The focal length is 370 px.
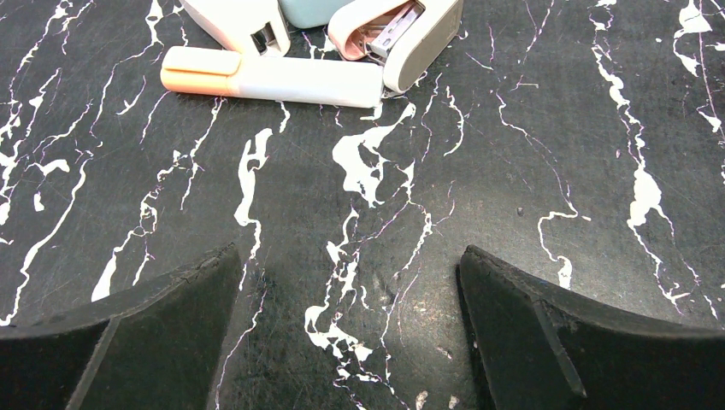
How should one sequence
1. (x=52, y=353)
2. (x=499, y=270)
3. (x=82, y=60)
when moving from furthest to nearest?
(x=82, y=60) > (x=499, y=270) > (x=52, y=353)

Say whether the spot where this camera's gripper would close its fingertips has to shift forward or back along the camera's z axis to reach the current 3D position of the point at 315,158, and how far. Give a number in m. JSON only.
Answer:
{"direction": "forward", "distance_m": 0.030}

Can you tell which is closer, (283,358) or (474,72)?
(283,358)

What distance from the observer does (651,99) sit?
6.87 inches

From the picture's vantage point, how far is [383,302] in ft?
0.50

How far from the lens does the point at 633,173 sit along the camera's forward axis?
162mm

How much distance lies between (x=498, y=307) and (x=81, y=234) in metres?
0.19

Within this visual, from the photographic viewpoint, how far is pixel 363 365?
14.4cm

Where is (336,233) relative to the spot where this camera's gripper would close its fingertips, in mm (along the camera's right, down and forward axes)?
(-6, -7, 15)

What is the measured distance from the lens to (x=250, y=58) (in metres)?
0.19

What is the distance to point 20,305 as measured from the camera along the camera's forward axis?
0.543 ft

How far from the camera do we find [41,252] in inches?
6.87

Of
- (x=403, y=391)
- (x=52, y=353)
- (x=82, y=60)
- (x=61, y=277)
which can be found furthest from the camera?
(x=82, y=60)

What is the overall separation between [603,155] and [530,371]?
0.12 metres

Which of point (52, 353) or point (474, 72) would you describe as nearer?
point (52, 353)

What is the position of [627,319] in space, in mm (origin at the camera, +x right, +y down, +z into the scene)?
(59, 24, 79)

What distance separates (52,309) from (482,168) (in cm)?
20.5

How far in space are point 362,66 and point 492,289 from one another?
0.12 m

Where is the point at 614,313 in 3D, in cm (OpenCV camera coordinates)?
(5.9, 2.4, 8.3)

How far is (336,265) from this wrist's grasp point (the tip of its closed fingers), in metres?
0.01

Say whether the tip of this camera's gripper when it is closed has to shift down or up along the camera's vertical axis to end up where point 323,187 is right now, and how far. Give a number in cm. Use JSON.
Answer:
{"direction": "up", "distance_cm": 2.8}

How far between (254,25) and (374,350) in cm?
16.3

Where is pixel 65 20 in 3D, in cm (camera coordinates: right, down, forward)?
(-18.6, -12.1, 23.3)

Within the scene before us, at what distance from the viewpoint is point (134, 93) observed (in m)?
0.21

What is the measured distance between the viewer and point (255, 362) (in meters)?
0.15

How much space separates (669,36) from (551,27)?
0.06 m
